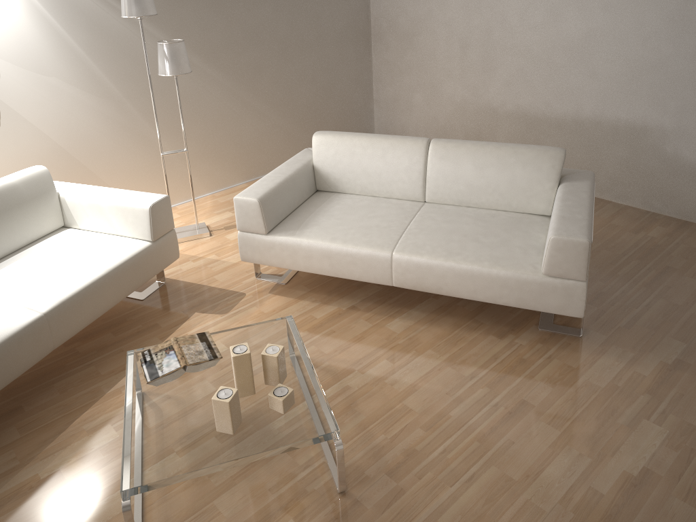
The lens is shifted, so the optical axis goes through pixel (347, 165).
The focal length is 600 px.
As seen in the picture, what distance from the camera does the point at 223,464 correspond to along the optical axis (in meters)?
1.89

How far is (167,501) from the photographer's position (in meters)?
2.06

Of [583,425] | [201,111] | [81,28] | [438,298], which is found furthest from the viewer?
[201,111]

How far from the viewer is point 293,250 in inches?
122

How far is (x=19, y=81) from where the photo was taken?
364cm

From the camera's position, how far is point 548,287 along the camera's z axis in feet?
8.64

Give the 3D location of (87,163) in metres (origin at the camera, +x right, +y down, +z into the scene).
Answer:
(-1.77, -0.02, 4.04)

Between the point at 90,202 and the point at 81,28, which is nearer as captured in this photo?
the point at 90,202

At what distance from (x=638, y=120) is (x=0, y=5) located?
4057 mm

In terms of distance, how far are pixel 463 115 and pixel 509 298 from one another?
2549mm

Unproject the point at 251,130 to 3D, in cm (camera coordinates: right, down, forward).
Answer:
(-79, -29, 490)

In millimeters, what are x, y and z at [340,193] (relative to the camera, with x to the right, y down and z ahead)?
(-43, 167, 3598)

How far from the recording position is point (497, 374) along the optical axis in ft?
8.50

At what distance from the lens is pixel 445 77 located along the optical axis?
507cm

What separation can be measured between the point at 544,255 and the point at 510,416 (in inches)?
27.3

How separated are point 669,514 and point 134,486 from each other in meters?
1.70

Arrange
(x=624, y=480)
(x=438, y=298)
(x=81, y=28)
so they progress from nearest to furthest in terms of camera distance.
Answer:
(x=624, y=480)
(x=438, y=298)
(x=81, y=28)

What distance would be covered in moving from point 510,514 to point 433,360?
0.81 m

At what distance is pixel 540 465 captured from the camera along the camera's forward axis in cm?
212

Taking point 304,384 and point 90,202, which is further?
point 90,202

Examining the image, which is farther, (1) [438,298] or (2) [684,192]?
(2) [684,192]

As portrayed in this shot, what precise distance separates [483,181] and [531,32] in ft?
5.49

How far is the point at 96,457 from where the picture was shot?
2.26m
